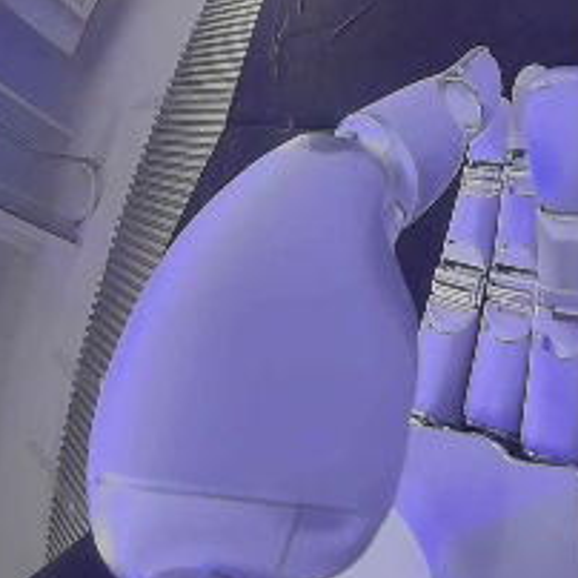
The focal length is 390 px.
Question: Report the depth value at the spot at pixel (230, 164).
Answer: 1265 mm

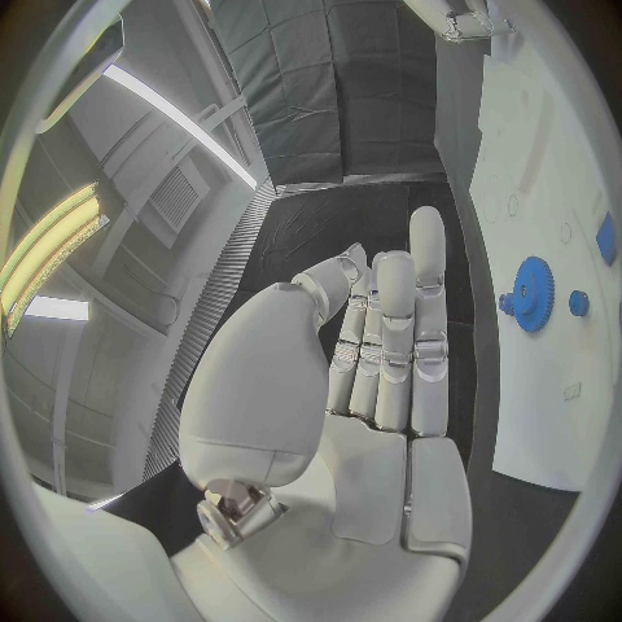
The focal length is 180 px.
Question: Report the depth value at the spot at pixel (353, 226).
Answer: 1060 mm

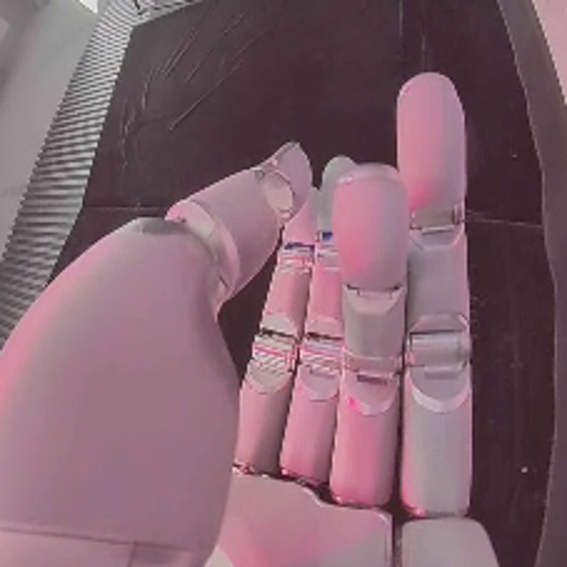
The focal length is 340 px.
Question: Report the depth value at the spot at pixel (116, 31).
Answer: 1414 mm

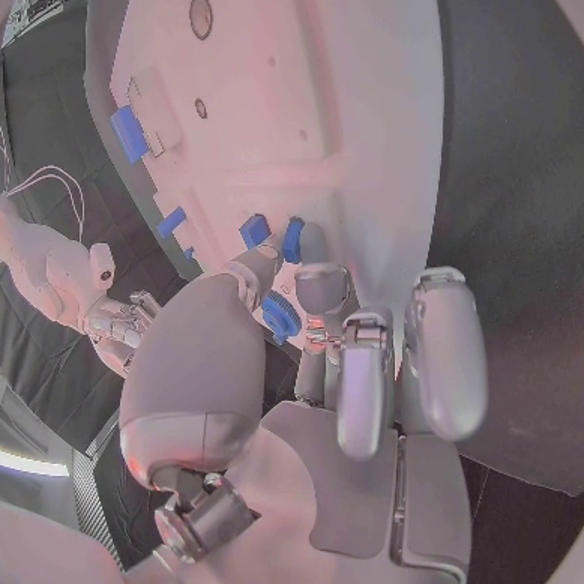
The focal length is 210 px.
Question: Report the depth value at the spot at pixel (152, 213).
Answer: 420 mm

